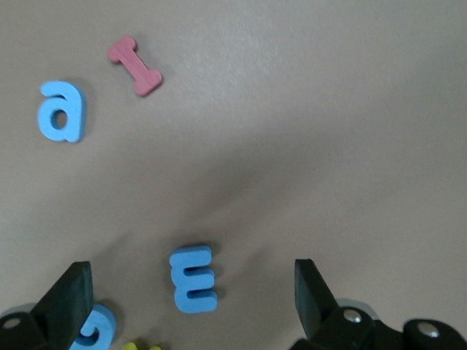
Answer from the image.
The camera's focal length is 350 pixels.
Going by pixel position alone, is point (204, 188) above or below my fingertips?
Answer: above
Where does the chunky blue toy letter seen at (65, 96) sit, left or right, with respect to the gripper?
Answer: left
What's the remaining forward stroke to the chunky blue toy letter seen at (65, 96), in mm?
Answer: approx. 35 mm
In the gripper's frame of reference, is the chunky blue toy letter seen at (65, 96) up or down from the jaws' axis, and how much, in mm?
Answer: 80 mm up
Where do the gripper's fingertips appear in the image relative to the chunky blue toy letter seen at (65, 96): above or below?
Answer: below
